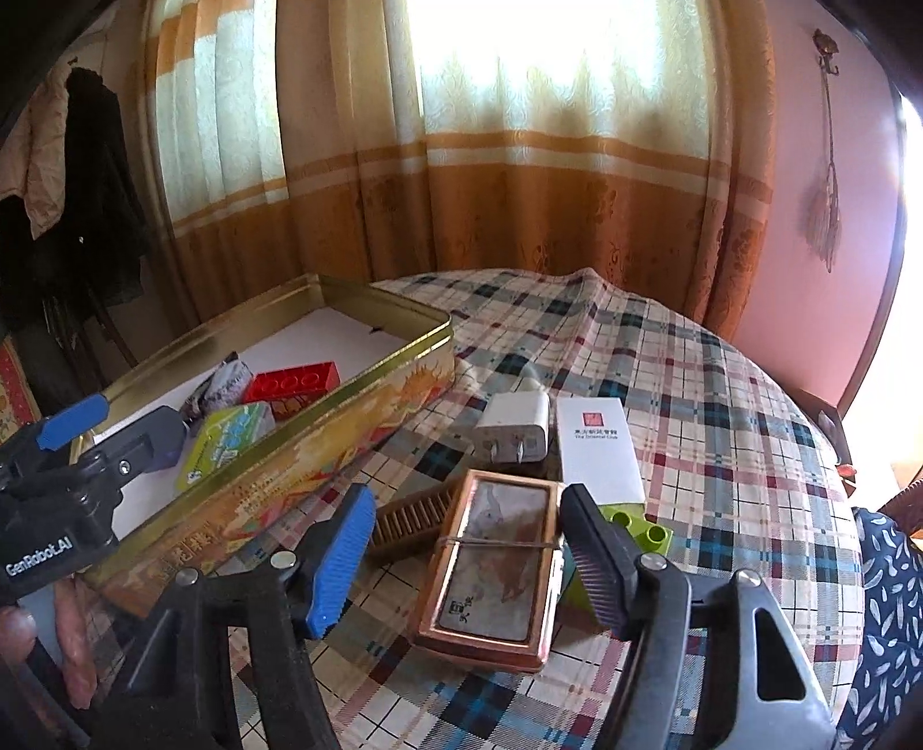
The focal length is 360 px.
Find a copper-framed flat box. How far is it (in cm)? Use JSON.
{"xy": [496, 566], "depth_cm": 10.3}
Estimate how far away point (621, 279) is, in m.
0.58
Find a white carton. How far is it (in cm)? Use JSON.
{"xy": [600, 456], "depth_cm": 16.3}
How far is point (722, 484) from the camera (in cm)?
16.2
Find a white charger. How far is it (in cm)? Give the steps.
Pixel: (514, 436)
Edge pixels: (475, 425), (548, 425)
Apparent size = 548 − 475 = 73 px
Real size ≈ 3.6 cm
Distance = focal length × real size ÷ apparent size = 360 × 3.6 ÷ 73 = 17.8 cm
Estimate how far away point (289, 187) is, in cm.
57.2
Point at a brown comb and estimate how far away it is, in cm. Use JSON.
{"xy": [410, 520], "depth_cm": 15.6}
